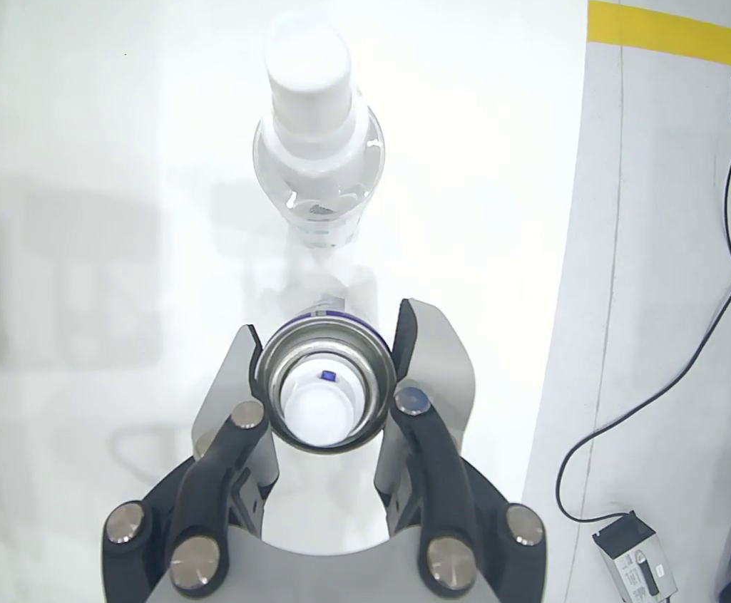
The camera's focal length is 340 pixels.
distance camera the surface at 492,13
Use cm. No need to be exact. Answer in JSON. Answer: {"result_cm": 19}
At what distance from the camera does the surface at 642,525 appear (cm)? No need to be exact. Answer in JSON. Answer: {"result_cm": 80}
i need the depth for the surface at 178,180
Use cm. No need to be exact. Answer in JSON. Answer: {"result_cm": 19}
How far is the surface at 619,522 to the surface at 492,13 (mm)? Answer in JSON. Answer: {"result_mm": 1093}
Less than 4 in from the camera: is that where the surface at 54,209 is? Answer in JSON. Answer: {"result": false}
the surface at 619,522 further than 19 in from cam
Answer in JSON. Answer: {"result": true}
